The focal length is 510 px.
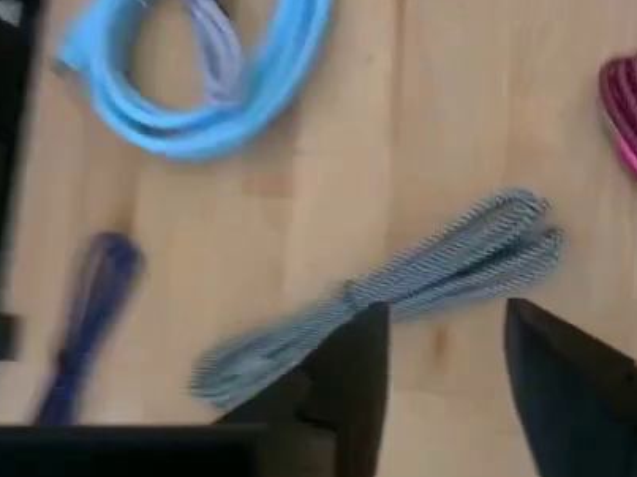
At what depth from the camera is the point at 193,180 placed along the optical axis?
10.00 inches

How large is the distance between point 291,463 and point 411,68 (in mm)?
191

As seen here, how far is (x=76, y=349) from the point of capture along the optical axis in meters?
0.270

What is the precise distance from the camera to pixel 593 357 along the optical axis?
71mm

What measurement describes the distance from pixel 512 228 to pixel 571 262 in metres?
0.024

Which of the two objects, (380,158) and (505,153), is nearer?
(505,153)

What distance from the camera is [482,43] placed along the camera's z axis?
193mm

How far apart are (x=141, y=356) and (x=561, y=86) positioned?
22.2 cm

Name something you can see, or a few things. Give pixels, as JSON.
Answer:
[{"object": "grey braided cable", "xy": [394, 292]}]

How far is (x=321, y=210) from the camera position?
0.720ft

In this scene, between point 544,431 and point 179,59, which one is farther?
point 179,59

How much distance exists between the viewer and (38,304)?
0.294 m

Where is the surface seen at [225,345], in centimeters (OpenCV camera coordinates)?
(-4.0, 4.7, 23.5)

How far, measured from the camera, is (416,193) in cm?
20.0

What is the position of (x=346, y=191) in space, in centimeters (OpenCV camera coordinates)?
(1.3, -2.0, 21.5)

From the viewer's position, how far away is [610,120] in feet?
0.547

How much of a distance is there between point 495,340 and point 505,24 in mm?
122
